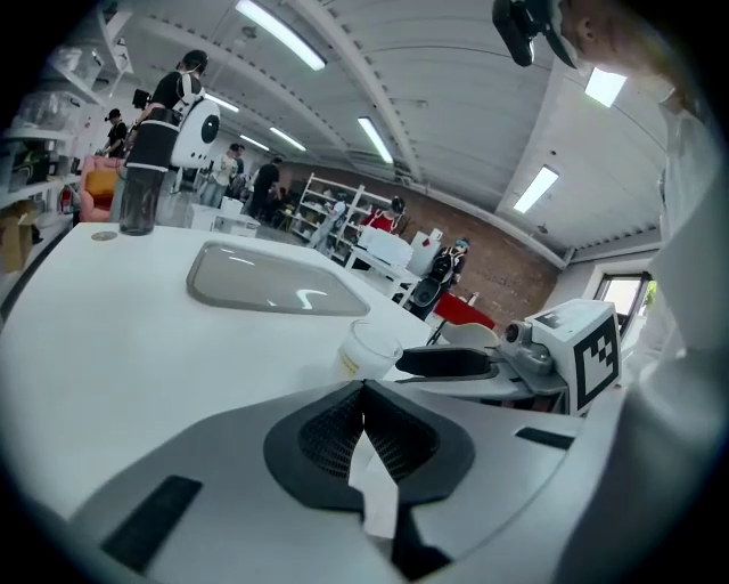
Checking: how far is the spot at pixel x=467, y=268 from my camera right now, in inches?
It's roughly 135.7 inches from the lens.
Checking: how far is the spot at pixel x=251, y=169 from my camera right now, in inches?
It's roughly 193.0 inches from the lens.
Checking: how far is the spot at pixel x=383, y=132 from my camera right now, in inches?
It's roughly 100.2 inches from the lens.
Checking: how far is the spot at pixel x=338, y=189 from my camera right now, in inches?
It's roughly 169.4 inches from the lens.
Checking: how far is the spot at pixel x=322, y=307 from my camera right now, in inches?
It's roughly 13.3 inches from the lens.
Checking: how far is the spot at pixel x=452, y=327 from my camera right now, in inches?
It's roughly 50.6 inches from the lens.
